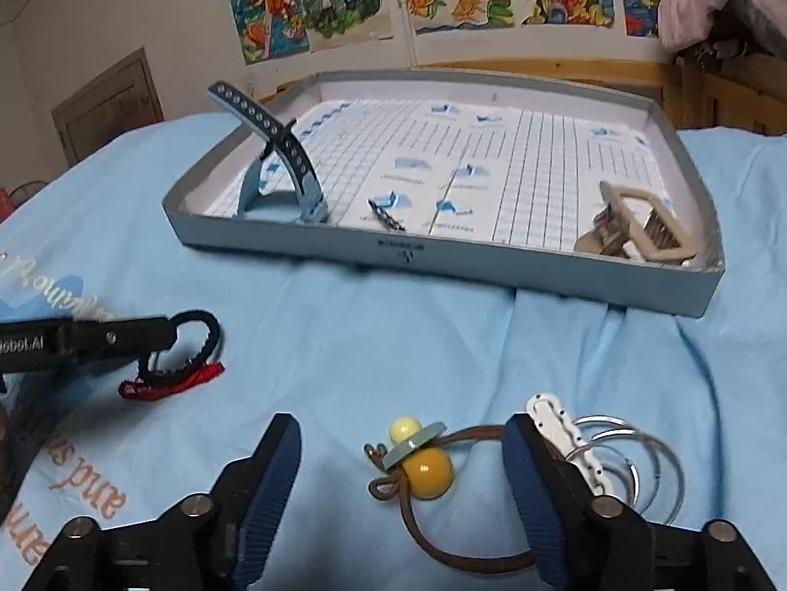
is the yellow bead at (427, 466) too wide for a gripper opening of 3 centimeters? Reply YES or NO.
NO
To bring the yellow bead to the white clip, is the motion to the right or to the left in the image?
right
